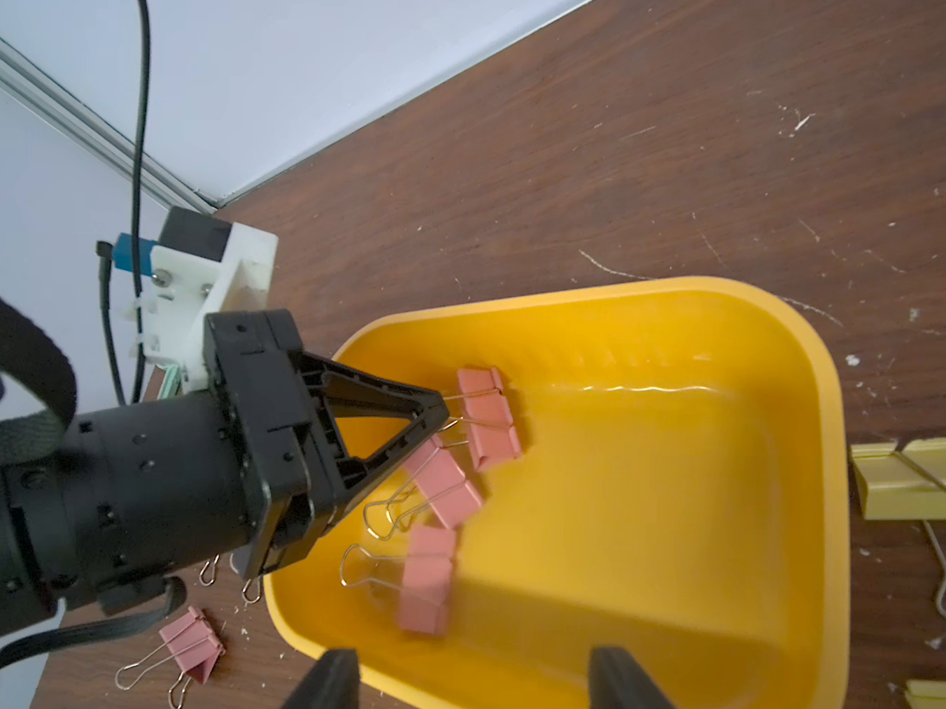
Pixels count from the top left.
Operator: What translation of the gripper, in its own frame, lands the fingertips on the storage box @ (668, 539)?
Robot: Right by 97 millimetres, down by 57 millimetres, forward by 105 millimetres
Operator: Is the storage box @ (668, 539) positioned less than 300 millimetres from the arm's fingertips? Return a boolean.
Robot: True
